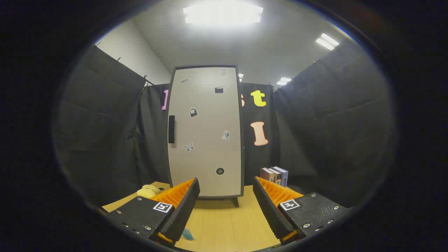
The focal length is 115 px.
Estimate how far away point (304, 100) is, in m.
0.879
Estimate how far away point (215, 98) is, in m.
0.537
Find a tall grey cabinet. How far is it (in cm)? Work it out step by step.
Pixel: (206, 131)
Opposite edges: (168, 135), (241, 134)
Size in pixels = √((241 - 168)² + (135 - 134)²) = 73 px
Real size ≈ 34.2 cm
Depth = focal length × real size / size in pixels = 115 × 34.2 / 73 = 53.9 cm
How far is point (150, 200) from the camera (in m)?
0.066
